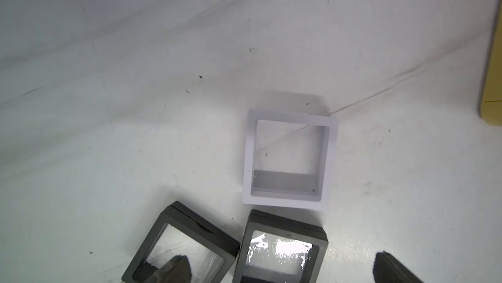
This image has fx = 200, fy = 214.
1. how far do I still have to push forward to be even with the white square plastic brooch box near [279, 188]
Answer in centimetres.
7.6 cm
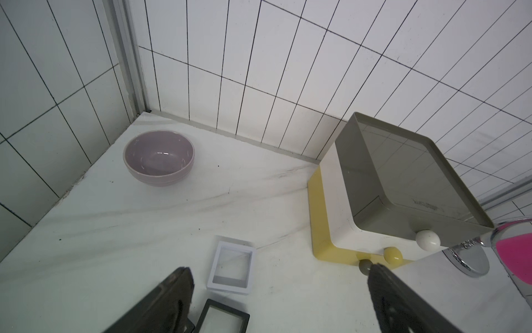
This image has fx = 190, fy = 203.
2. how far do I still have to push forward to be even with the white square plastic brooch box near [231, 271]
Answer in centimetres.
15.0 cm
